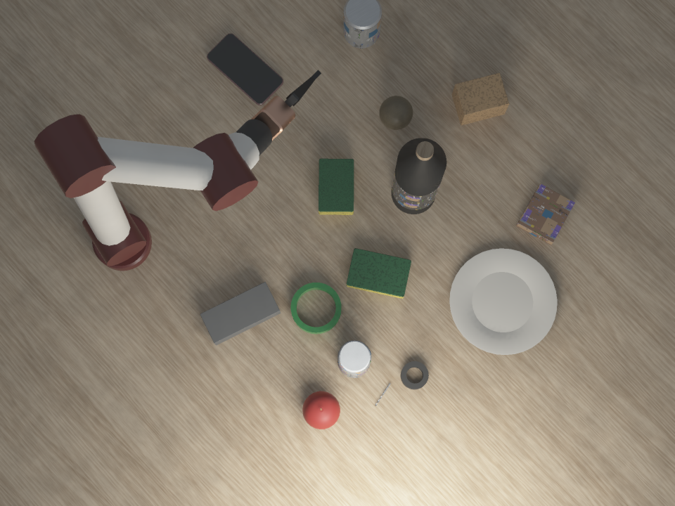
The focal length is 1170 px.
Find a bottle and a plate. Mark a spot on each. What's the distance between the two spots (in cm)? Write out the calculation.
Bottle: pixel (418, 175), depth ≈ 203.8 cm
Plate: pixel (503, 301), depth ≈ 225.0 cm
Gap in the image plane ≈ 29.1 cm
Depth gap = 225.0 - 203.8 = 21.2 cm
Distance = sqrt(gap in the image plane^2 + depth gap^2) = sqrt(29.1^2 + 21.2^2) = 36.0 cm
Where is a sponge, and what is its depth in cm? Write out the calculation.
Pixel: (336, 186)
Edges: (336, 159), (336, 214)
Size in the image = 214 - 159 = 55 px
Physical size ≈ 11.0 cm
Distance from the camera = focal length * physical size / size in the image = 1170 * 11.0 / 55 = 234.0 cm
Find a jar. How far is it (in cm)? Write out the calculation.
Pixel: (354, 358)
Edges: (354, 340), (354, 377)
Size in the image = 377 - 340 = 37 px
Physical size ≈ 6.9 cm
Distance from the camera = focal length * physical size / size in the image = 1170 * 6.9 / 37 = 218.2 cm
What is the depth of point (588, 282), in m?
2.262
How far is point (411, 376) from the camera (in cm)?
222.8
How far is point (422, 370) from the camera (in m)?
2.211
